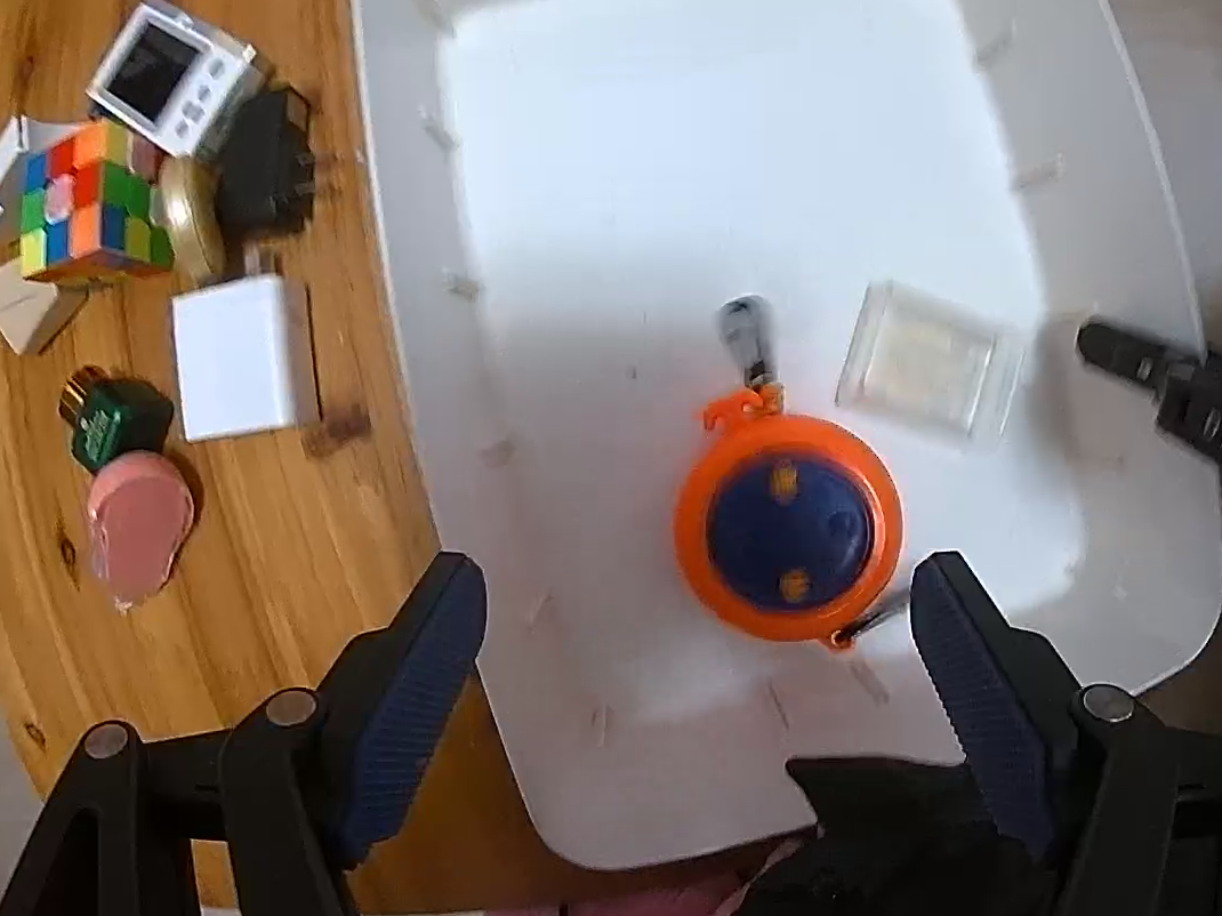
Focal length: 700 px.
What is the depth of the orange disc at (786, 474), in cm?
22.2
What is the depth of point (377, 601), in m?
0.25
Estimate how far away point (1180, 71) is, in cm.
100.9
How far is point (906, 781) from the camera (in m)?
0.18
